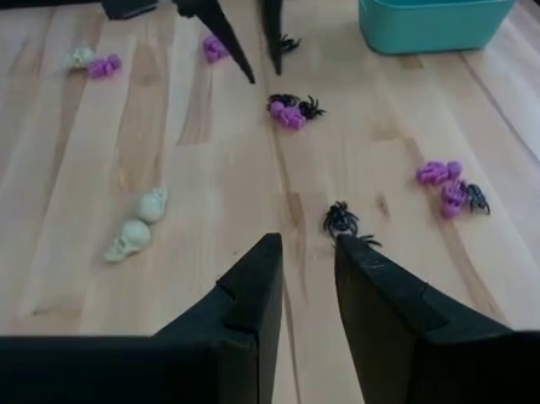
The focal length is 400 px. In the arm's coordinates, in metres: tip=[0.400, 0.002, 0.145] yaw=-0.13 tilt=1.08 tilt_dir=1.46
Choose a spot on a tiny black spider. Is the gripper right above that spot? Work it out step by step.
Tiny black spider: at (477, 198)
Going straight down, the gripper lands at: (311, 397)
Gap right in the picture ~ 0.131 m
Gap up in the picture ~ 0.131 m
Picture right, in the arm's axes = (cos(yaw), sin(yaw)) = (cos(-0.13), sin(-0.13)) = (0.992, -0.130)
Picture up, in the arm's axes = (-sin(yaw), cos(yaw)) = (0.130, 0.992)
Move = gap right * picture right + gap up * picture up = 0.131 * (0.992, -0.130) + 0.131 * (0.130, 0.992) = (0.147, 0.113) m
Goal = tip + move = (0.400, 0.002) + (0.147, 0.113) = (0.547, 0.115) m
Distance to move = sqrt(0.147**2 + 0.113**2) = 0.185 m
Lined up (within 0.02 m)? 0.185 >= 0.02, so no
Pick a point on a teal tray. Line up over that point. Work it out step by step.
Teal tray: at (425, 15)
Going straight down, the gripper lands at: (311, 397)
Gap right in the picture ~ 0.128 m
Gap up in the picture ~ 0.320 m
Picture right, in the arm's axes = (cos(yaw), sin(yaw)) = (cos(-0.13), sin(-0.13)) = (0.992, -0.130)
Picture up, in the arm's axes = (-sin(yaw), cos(yaw)) = (0.130, 0.992)
Move = gap right * picture right + gap up * picture up = 0.128 * (0.992, -0.130) + 0.320 * (0.130, 0.992) = (0.169, 0.301) m
Goal = tip + move = (0.400, 0.002) + (0.169, 0.301) = (0.569, 0.303) m
Distance to move = sqrt(0.169**2 + 0.301**2) = 0.345 m
Lined up before the move (within 0.02 m)? 0.345 >= 0.02, so no
